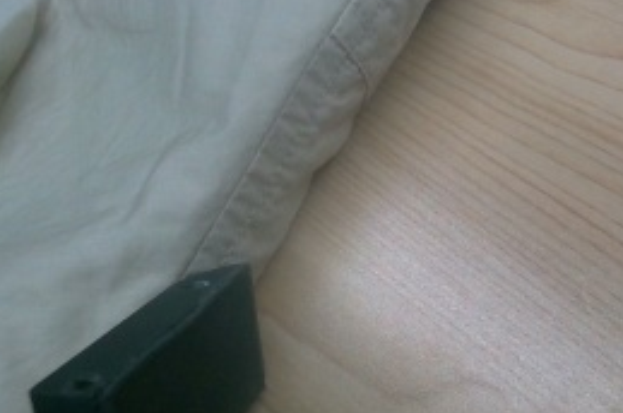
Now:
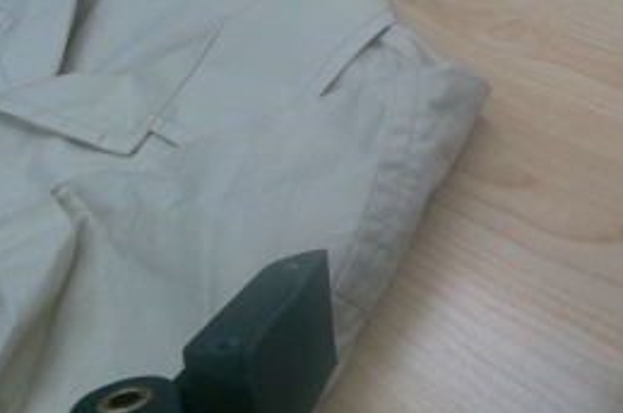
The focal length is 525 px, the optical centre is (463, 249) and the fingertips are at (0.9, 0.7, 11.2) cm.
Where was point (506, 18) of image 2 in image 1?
out of view
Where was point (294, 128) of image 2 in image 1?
out of view
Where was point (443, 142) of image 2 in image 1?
out of view
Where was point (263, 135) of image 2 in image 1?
out of view
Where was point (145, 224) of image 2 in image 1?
out of view
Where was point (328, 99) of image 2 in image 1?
out of view
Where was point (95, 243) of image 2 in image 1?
[58, 22]
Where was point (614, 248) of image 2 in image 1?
out of view
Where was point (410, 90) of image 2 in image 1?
out of view
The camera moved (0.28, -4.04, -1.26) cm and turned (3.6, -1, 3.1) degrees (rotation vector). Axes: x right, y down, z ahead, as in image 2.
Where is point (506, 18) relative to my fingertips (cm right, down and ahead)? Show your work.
Same point in image 1: out of view, so can't triangulate
Depth by eye ≈ 20.3 cm
Right of the camera = (x - centre x) × depth / focal length = (506 - 463) × 20.3 / 525 = 1.7 cm
Down from the camera = (y - centre y) × depth / focal length = (18 - 249) × 20.3 / 525 = -8.9 cm
Offset = (right, down, depth) - fingertips = (1.7, -8.9, 20.3) - (0.9, 0.7, 11.2) = (0.8, -9.6, 9.1) cm
Between the fingers? no
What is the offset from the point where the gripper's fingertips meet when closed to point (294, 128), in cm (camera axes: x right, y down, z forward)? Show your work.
Same point in image 1: out of view, so can't triangulate
Depth by eye ≈ 13.6 cm
Right of the camera = (x - centre x) × depth / focal length = (294 - 463) × 13.6 / 525 = -4.4 cm
Down from the camera = (y - centre y) × depth / focal length = (128 - 249) × 13.6 / 525 = -3.1 cm
Offset = (right, down, depth) - fingertips = (-4.4, -3.1, 13.6) - (0.9, 0.7, 11.2) = (-5.3, -3.8, 2.4) cm
Between the fingers? no
